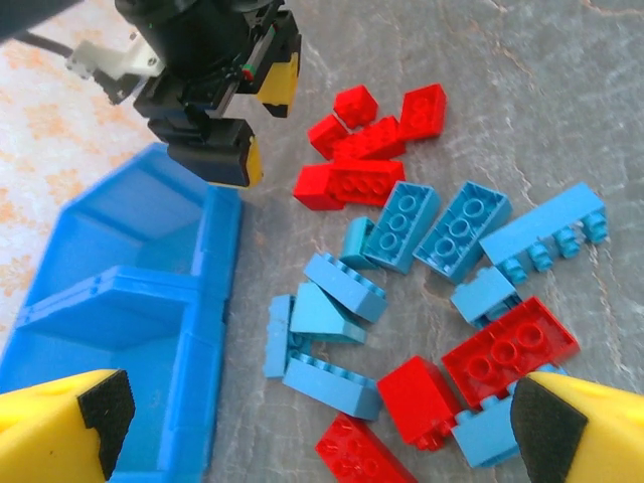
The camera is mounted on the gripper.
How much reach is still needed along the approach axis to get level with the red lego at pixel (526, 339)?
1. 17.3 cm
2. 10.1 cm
2. 10.1 cm
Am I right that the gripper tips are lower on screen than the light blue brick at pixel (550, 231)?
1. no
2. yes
2. yes
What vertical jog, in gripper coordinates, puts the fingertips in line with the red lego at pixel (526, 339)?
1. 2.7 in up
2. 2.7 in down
2. 2.7 in down
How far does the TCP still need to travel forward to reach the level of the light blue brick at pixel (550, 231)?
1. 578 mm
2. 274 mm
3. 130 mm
3. 130 mm
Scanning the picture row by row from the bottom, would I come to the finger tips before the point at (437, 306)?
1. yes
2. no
1. yes
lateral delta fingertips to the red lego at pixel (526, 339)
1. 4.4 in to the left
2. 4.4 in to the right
2. 4.4 in to the right
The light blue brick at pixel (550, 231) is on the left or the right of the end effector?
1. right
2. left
1. right
